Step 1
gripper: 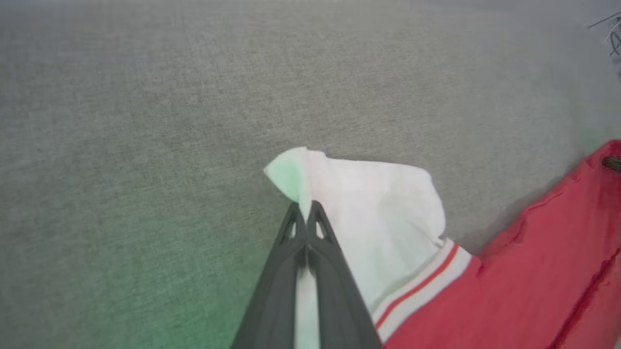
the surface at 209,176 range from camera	13.7 cm
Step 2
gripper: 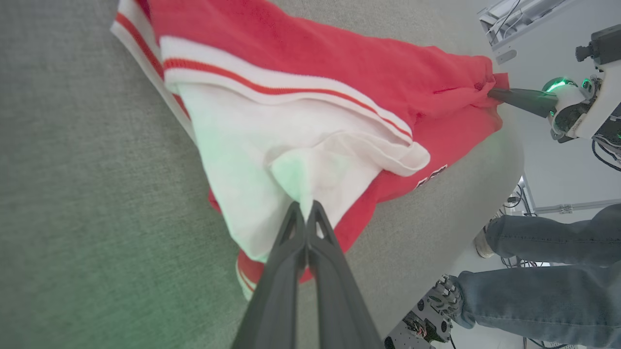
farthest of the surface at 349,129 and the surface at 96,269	the surface at 349,129
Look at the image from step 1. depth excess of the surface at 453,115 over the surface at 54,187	9.4 cm
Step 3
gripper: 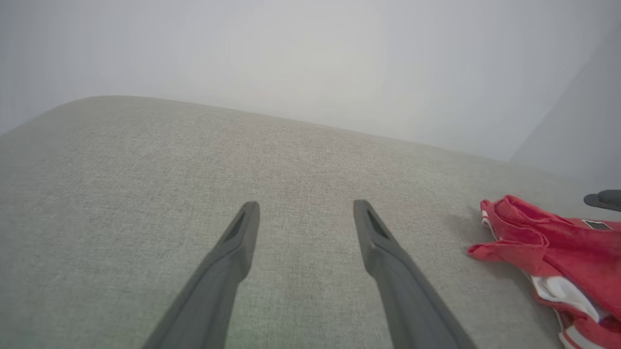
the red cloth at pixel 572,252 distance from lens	19.2 cm
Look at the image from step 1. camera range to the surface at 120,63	13.8 cm
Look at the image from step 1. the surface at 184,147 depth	13.7 cm
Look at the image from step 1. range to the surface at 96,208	11.6 cm
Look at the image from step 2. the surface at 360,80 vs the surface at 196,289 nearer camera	the surface at 196,289
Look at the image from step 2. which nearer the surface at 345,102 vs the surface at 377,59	the surface at 345,102
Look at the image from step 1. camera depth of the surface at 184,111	14.2 cm
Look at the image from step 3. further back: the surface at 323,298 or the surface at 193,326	the surface at 323,298
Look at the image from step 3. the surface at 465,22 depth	48.8 cm
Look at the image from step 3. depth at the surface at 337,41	50.0 cm
